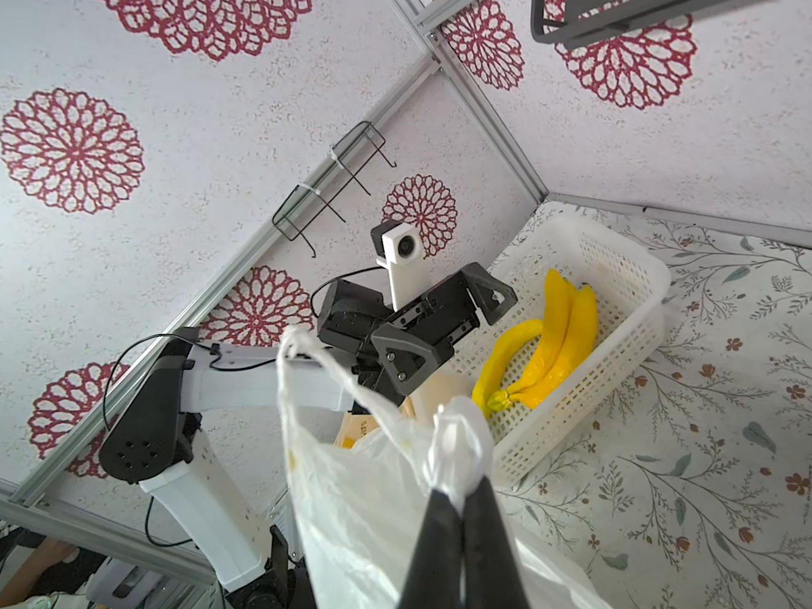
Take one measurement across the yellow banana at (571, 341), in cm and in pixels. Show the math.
Real size ≈ 15.8 cm
Opposite edges: (529, 407), (596, 304)
Size in the image = √((596 - 529)² + (407 - 304)²) = 123 px
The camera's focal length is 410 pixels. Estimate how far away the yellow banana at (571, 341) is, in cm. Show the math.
Distance from the camera = focal length × real size / size in the image = 410 × 15.8 / 123 = 52.7 cm
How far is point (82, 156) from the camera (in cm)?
63.0
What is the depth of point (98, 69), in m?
0.615
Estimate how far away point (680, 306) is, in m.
0.538
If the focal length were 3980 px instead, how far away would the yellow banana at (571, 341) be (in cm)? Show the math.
Distance from the camera = focal length × real size / size in the image = 3980 × 15.8 / 123 = 511.3 cm
